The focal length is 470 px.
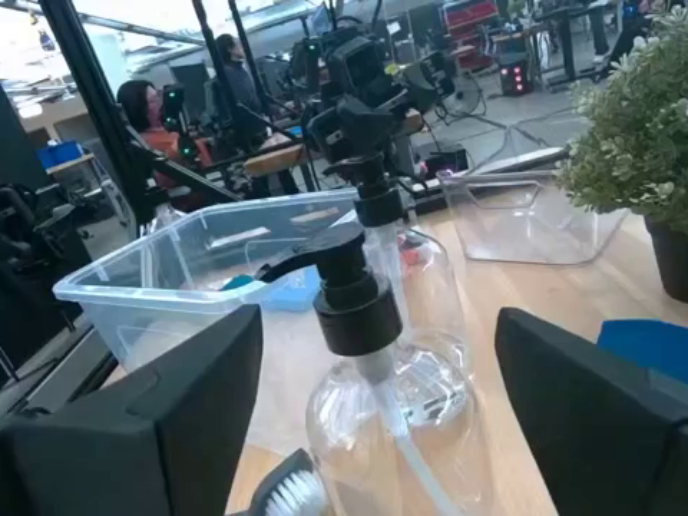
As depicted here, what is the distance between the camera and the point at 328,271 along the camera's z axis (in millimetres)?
159

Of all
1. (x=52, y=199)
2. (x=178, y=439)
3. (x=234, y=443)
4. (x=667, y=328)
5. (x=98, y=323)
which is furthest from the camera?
(x=52, y=199)

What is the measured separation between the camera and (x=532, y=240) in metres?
0.489

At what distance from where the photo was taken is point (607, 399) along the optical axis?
0.071m

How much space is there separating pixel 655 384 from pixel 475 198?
0.468 metres

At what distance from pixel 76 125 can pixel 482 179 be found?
404.7cm

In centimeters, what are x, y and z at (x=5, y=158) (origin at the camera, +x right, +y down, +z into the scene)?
(-188.6, -55.5, 252.7)

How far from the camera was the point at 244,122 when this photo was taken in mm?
2129

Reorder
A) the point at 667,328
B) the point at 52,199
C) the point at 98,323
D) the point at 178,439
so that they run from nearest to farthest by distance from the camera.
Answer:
the point at 178,439 → the point at 667,328 → the point at 98,323 → the point at 52,199

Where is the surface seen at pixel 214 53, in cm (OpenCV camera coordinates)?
(-60.1, -94.7, 212.6)

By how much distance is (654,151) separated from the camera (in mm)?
313

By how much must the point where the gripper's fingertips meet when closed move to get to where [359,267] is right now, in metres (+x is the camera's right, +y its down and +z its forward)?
(-0.004, -0.015, 0.052)

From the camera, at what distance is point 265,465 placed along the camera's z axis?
33.1cm

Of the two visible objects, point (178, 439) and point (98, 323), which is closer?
point (178, 439)

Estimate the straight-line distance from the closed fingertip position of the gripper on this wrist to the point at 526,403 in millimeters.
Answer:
34

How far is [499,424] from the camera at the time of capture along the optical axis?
28.9 centimetres

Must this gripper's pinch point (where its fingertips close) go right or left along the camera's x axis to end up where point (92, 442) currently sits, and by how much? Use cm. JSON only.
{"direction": "left", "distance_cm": 3.5}

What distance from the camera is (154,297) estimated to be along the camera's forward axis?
0.327 m

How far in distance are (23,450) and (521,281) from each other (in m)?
0.434

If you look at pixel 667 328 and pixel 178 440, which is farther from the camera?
pixel 667 328

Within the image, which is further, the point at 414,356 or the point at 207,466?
the point at 414,356

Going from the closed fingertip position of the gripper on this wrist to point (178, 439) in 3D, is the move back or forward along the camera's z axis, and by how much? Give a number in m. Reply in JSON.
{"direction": "back", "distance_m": 0.046}

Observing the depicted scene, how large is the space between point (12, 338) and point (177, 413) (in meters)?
2.574

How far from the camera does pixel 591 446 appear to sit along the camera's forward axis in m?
0.075

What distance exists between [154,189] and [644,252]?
649 millimetres

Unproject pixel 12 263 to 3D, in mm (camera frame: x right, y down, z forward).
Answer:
(-583, 9, 799)

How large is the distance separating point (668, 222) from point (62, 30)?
762 millimetres
